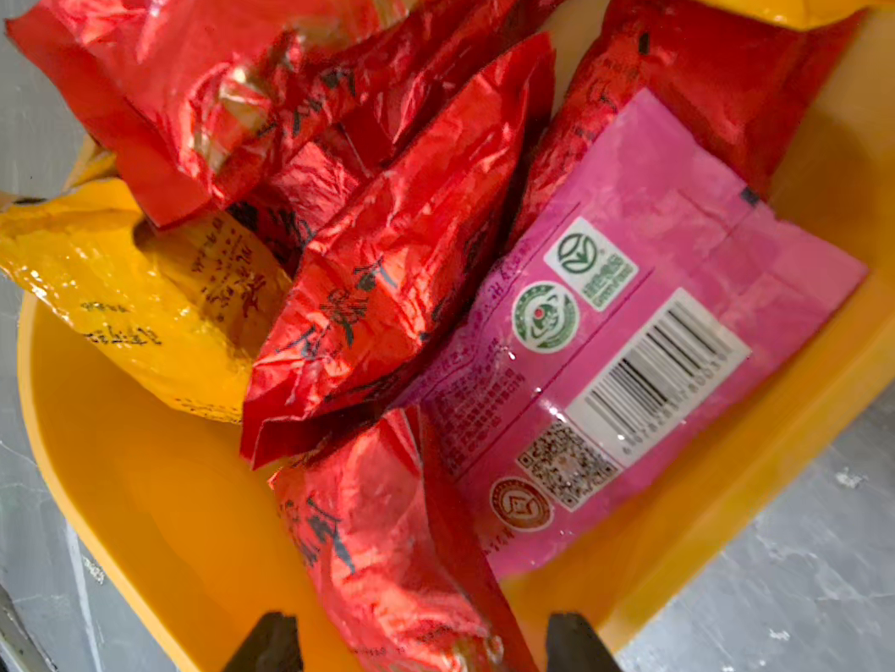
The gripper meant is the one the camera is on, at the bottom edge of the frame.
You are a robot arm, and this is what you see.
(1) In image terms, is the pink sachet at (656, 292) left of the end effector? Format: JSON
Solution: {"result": false}
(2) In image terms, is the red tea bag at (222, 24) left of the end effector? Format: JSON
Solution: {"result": true}
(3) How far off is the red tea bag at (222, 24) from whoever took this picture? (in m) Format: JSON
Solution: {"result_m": 0.110}
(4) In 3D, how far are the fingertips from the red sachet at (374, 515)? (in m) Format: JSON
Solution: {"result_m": 0.023}
